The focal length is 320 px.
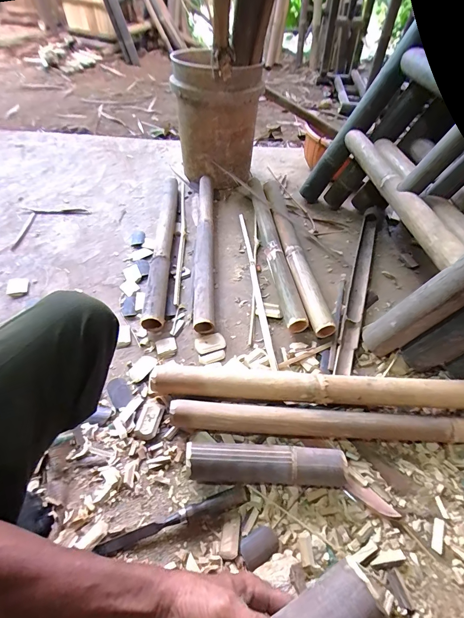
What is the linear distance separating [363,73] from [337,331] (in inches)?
96.33

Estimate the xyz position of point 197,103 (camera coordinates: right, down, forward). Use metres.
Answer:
(-0.100, -0.606, 0.929)

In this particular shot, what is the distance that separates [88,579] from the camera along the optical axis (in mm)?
289

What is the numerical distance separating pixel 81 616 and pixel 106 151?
1412 millimetres

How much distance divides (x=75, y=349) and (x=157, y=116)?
79.00 inches

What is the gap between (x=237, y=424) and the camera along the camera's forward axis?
56.4cm

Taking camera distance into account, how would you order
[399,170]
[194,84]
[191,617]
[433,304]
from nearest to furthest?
[191,617]
[433,304]
[399,170]
[194,84]

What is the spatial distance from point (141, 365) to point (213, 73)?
0.78 meters

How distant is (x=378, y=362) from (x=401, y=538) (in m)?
0.32

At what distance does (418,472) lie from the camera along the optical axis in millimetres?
563

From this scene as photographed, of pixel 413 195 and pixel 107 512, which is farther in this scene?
pixel 413 195

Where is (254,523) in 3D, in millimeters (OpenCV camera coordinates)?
(36, 341, 501)

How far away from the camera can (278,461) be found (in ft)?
1.67

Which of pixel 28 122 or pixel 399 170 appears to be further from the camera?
pixel 28 122

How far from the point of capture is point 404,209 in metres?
0.70

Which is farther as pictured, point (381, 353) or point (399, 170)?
point (399, 170)

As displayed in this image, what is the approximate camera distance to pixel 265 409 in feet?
1.90

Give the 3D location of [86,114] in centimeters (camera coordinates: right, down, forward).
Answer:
(-86.4, -115.5, 187.7)

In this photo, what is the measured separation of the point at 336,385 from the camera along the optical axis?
0.58m

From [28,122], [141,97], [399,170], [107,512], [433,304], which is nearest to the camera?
[107,512]

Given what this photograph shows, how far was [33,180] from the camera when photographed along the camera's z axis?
3.748 ft

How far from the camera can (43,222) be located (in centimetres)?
97.4

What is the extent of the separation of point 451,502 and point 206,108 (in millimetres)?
1096
